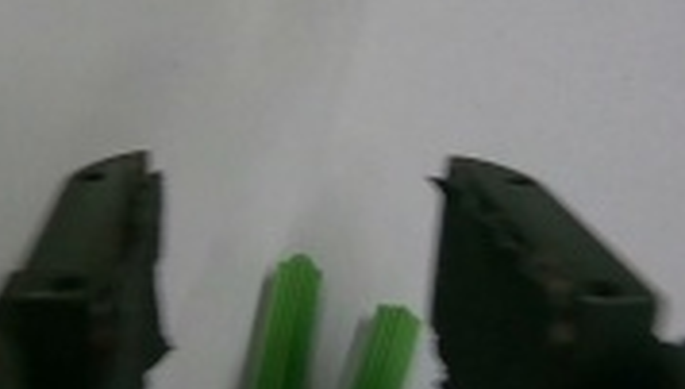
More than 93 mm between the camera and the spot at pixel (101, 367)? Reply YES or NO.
NO

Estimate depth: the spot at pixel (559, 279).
8 cm

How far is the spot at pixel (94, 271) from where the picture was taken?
7 cm

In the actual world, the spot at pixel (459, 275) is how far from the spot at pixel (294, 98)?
6 cm

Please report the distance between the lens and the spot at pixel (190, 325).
12 cm

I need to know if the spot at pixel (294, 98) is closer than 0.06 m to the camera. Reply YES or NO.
NO

